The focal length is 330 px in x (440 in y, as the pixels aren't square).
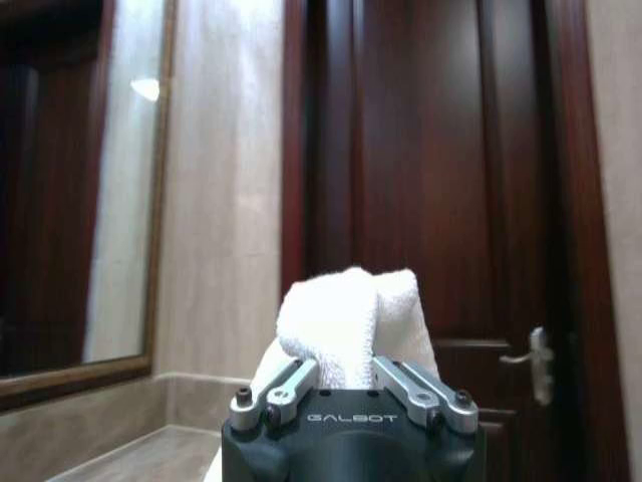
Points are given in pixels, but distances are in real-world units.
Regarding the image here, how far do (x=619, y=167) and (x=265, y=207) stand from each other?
2.932ft

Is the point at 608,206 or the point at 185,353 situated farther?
the point at 185,353

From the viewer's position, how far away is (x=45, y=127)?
47.49 inches

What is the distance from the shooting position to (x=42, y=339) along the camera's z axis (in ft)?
3.51

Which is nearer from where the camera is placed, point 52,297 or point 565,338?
point 565,338

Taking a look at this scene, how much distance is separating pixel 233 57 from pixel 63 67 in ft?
2.31

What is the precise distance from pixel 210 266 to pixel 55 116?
79.4 cm

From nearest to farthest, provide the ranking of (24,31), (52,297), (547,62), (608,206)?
(608,206), (547,62), (52,297), (24,31)

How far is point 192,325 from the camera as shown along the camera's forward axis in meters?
0.98

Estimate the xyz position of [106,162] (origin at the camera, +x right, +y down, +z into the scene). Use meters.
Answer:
(-0.747, -0.209, 1.092)

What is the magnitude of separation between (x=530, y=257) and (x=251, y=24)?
995 mm

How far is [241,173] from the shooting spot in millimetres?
1010

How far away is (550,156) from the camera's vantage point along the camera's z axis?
841 mm

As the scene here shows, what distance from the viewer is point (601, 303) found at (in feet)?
2.36

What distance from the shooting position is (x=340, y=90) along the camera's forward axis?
1.05 m

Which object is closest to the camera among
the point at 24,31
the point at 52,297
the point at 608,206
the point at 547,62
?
the point at 608,206

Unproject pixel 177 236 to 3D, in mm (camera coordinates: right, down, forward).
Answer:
(-477, -20, 1028)

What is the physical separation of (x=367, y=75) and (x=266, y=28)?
1.148 ft

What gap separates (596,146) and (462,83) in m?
0.35

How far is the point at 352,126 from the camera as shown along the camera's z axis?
103.1 cm

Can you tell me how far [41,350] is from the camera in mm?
1065

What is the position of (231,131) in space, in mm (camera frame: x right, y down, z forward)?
(-309, -272, 1039)

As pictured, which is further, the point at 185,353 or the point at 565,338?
the point at 185,353
